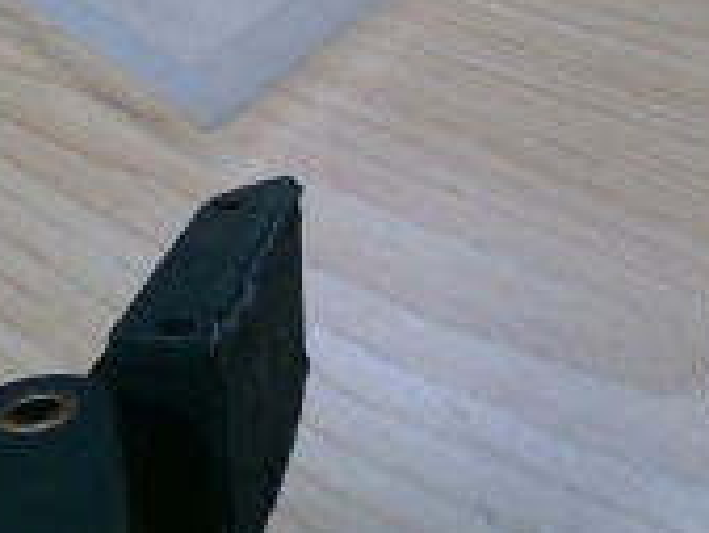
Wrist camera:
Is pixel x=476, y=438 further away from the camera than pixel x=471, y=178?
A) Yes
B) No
B
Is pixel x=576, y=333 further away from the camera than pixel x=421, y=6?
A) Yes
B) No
B
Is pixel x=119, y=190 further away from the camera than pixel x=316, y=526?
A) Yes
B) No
A
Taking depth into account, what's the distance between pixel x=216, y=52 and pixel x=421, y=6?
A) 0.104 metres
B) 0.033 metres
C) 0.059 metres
C
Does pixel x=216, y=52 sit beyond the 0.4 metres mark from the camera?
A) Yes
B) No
B
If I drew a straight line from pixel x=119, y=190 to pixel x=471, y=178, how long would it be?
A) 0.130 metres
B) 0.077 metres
B
